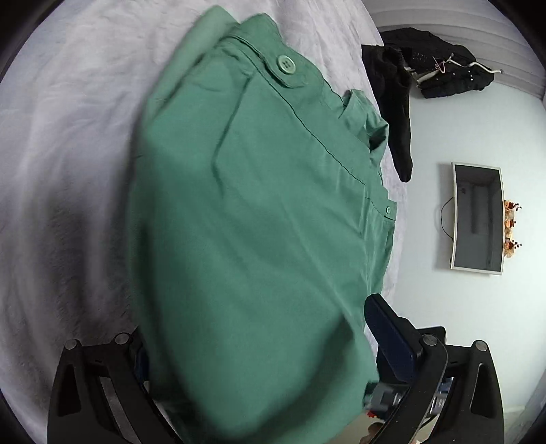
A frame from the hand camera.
Distance of the surface at <402, 131> from the lens (millimetres)? Roughly is fine. Number only.

448

Depth of the surface at <125, 376> from the viewer (millimetres)? Roughly is fine. Number only.

44

From the camera, how far is the surface at <169, 366> (millimetres)? Roughly is fine. Number only.

72

Hey, which is nearer the camera, the surface at <175, 133> or the surface at <405, 310>?

surface at <175, 133>

So is the surface at <427, 286> further from the camera than 3000 millimetres, would you say? Yes or no?

no

Find the distance between the surface at <404, 304> and the camera. In millimetres, please. Roughly is fine. Number only.

1314

